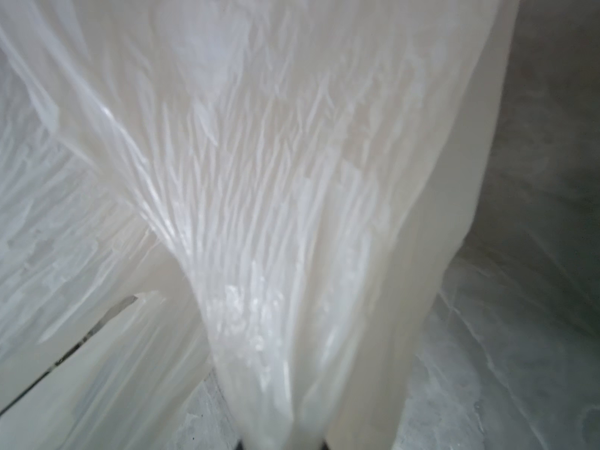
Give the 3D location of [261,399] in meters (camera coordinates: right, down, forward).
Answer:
(-0.010, 0.043, 0.066)

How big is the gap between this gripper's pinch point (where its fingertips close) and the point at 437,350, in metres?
0.170

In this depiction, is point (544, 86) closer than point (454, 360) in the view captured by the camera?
No

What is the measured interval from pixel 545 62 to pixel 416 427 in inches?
11.97

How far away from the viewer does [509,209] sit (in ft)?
0.714

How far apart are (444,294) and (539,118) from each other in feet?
0.517

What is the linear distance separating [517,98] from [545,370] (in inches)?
7.99

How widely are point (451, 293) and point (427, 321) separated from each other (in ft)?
0.094

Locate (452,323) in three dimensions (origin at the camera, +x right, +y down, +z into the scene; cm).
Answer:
(11.9, 7.2, 21.1)

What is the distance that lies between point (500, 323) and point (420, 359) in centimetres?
6.2

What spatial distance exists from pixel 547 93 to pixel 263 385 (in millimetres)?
304

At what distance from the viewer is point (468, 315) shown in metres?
0.208

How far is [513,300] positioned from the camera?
20.1cm

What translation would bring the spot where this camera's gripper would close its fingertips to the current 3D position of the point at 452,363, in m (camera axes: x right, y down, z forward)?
(0.124, 0.049, 0.111)

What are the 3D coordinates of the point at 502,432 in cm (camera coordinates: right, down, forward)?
(13.8, 13.3, 18.7)

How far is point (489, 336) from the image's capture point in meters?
0.201

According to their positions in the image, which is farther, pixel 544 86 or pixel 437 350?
pixel 544 86

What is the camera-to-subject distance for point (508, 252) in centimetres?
20.8

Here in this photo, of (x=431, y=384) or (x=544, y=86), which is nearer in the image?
(x=431, y=384)

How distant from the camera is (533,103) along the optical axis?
9.13 inches

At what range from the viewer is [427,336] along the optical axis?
21.6cm

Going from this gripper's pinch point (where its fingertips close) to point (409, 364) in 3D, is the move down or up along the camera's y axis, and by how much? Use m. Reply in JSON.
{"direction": "down", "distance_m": 0.057}

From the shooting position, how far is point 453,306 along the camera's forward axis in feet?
0.700

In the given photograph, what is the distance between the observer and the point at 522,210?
0.214m
